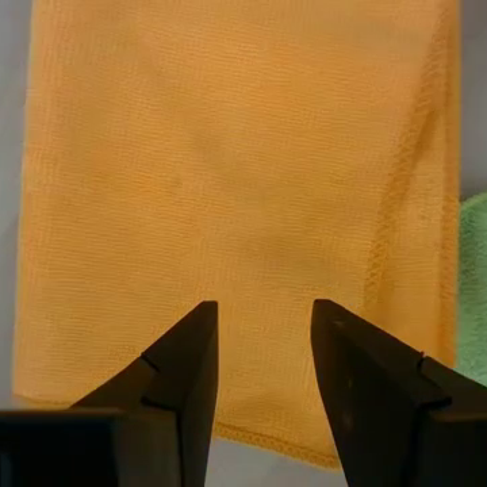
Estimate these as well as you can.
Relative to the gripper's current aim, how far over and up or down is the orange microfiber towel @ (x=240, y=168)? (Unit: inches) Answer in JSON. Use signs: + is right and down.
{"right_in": -0.1, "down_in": -1.1}

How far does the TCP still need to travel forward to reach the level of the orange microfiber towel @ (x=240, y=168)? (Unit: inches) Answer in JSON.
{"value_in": 2.7}

